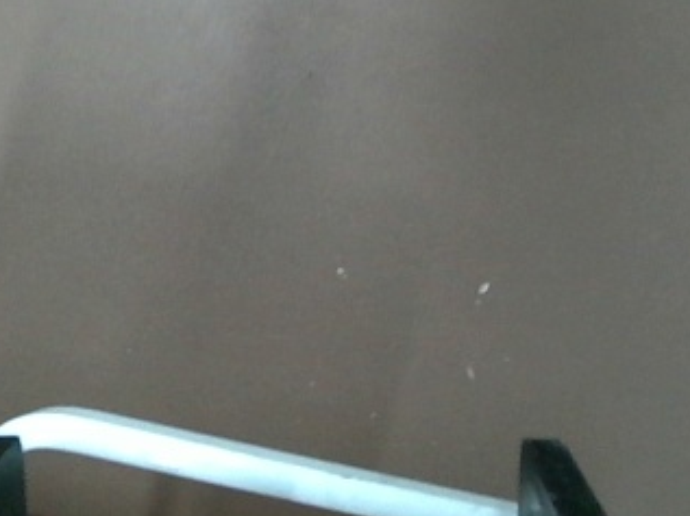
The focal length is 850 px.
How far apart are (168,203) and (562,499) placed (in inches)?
8.92

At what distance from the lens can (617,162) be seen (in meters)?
0.330

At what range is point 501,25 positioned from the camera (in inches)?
12.87

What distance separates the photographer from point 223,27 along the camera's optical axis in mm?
325

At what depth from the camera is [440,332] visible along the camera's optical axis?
33.1cm

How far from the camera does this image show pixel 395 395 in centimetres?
33.2

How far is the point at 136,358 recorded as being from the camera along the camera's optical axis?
0.329 metres

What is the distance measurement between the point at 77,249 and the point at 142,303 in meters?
0.033

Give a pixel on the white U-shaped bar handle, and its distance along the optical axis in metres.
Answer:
[318, 477], 0.203 metres

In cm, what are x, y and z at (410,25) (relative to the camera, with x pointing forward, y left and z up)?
(32.6, -2.6, 9.2)

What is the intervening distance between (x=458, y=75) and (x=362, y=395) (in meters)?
0.130

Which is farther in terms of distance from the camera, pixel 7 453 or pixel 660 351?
pixel 660 351

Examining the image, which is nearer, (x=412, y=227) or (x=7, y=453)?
(x=7, y=453)

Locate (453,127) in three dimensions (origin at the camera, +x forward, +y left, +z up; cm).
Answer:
(32.8, -4.2, 5.1)

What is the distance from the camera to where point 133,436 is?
0.203 metres

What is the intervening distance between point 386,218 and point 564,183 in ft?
0.233

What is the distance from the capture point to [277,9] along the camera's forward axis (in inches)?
12.79
